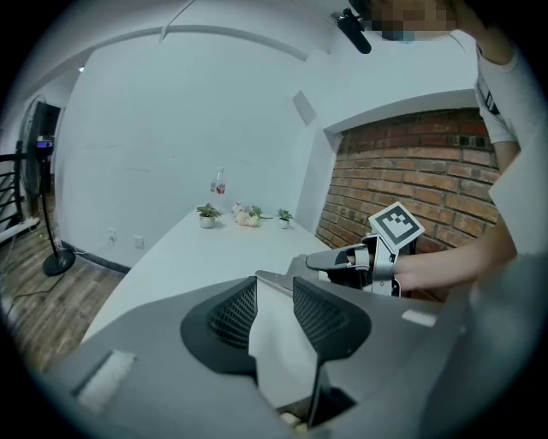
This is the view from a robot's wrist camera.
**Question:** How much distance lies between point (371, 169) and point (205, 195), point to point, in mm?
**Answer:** 975 millimeters.

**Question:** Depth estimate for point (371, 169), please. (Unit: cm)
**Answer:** 56.2 centimeters.

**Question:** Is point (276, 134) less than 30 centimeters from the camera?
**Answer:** No.

